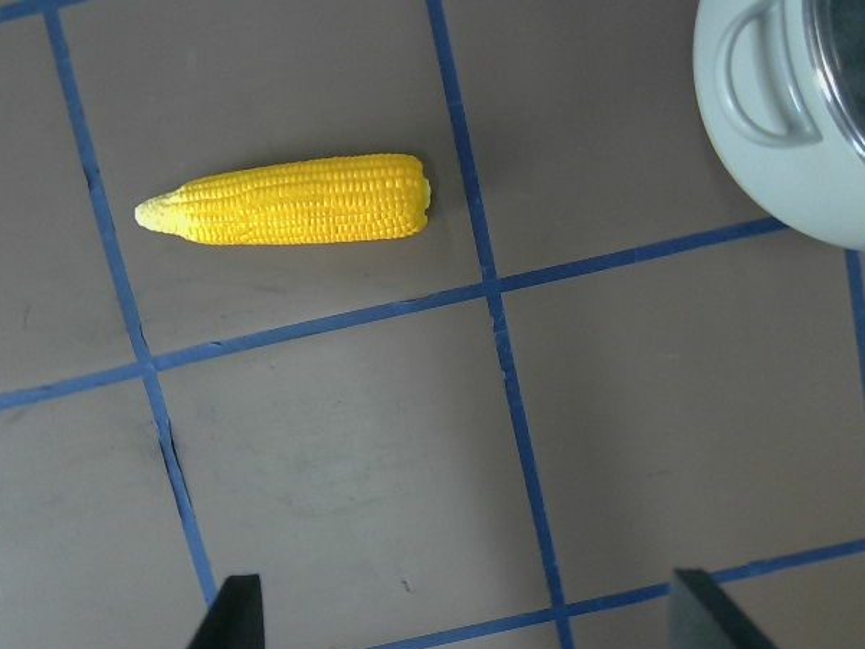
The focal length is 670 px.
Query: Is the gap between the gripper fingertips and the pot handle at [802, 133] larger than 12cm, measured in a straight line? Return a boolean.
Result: true
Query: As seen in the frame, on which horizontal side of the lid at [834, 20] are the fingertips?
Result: left
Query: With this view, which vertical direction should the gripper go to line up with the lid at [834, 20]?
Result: up
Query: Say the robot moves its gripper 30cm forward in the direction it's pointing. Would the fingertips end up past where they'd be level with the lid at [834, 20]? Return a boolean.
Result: true
